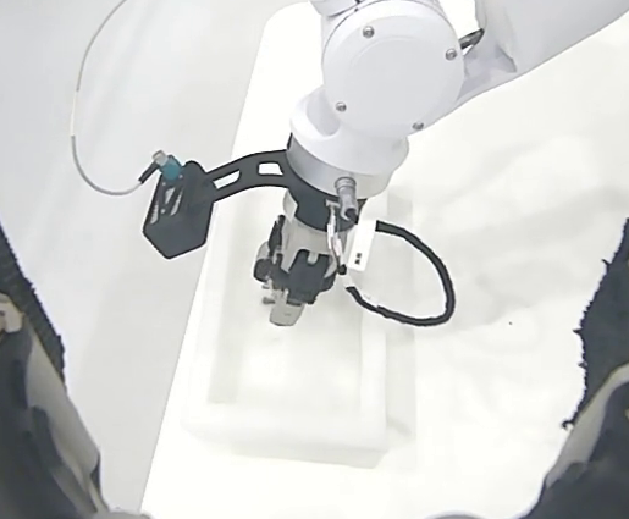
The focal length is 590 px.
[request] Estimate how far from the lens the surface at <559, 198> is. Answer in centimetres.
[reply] About 56.6cm.
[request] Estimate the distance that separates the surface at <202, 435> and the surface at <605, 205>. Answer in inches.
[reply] About 16.5in.
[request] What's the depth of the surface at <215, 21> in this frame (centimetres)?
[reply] About 176.3cm.
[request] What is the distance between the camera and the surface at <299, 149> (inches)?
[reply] About 14.4in.
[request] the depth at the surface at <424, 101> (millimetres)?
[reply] About 308mm.
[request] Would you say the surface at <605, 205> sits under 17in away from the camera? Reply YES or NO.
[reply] NO.
